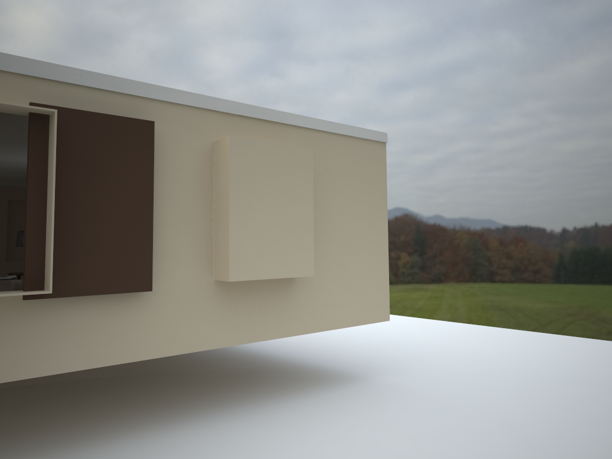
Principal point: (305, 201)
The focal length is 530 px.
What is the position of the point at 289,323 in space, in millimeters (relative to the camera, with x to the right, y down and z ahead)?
(-175, 1300, 5643)

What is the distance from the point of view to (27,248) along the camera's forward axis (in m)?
3.90

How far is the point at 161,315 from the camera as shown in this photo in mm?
4687

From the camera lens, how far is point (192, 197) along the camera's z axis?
16.3 feet

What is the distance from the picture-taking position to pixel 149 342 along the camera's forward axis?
4.60 m

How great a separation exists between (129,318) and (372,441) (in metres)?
2.33

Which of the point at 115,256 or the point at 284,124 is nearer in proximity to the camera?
the point at 115,256

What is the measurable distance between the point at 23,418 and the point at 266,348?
4075 mm

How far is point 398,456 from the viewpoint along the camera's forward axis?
4240 millimetres

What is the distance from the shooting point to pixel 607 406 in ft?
18.0

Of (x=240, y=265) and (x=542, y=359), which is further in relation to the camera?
(x=542, y=359)

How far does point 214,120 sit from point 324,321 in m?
2.54

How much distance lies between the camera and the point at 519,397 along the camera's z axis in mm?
5800

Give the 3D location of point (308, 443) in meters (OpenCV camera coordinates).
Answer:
(0.02, 2.07, 4.52)

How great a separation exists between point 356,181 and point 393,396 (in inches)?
99.0

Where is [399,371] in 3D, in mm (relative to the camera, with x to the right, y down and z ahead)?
(1244, 2264, 7037)

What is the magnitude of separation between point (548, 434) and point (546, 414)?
581 mm

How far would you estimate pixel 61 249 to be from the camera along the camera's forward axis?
4052mm

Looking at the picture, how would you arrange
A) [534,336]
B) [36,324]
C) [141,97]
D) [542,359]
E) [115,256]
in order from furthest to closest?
[534,336] > [542,359] > [141,97] > [115,256] > [36,324]

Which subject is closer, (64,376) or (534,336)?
(64,376)

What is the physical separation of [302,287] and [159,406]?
196cm

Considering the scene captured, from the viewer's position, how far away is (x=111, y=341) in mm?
4386

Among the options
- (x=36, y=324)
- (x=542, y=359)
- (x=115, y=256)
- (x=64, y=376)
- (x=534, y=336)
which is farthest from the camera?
(x=534, y=336)
